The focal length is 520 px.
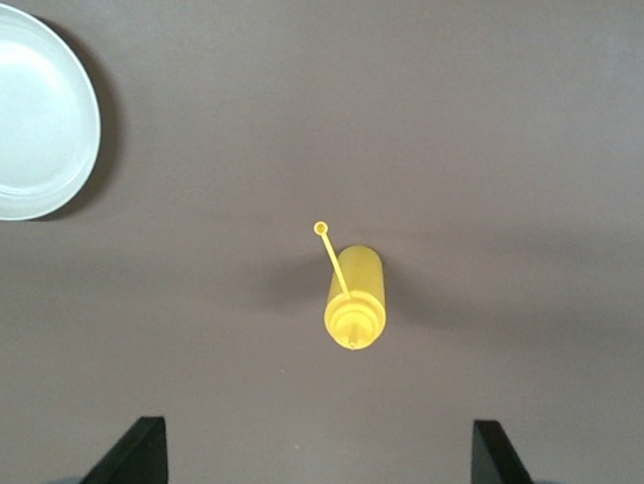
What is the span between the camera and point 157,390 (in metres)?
0.598

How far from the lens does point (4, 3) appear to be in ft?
1.646

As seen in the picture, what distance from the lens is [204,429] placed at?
607 millimetres

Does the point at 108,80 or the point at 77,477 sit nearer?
the point at 108,80

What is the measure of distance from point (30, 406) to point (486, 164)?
22.49 inches

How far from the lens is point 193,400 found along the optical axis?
598mm

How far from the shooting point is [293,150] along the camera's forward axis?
1.684ft

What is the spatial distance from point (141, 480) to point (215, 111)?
0.421 meters

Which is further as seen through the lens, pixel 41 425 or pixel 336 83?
pixel 41 425

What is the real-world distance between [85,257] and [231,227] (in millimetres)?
160

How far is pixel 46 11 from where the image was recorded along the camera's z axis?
0.500 m

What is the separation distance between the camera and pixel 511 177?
501mm

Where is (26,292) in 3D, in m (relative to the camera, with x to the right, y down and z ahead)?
(-0.316, 0.054, 0.580)

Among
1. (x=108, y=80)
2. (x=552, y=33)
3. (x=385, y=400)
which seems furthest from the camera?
(x=385, y=400)

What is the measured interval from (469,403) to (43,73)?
0.546 meters

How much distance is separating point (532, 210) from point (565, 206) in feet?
0.106

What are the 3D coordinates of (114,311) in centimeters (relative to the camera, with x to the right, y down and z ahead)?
(-22.3, 7.5, 57.7)

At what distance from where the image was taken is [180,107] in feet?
1.682

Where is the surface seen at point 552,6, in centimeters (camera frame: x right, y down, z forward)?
(21.0, -21.4, 45.8)

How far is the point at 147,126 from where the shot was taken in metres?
0.521

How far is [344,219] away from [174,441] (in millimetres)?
330

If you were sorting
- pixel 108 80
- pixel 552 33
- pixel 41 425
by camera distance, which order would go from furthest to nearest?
pixel 41 425 > pixel 108 80 > pixel 552 33
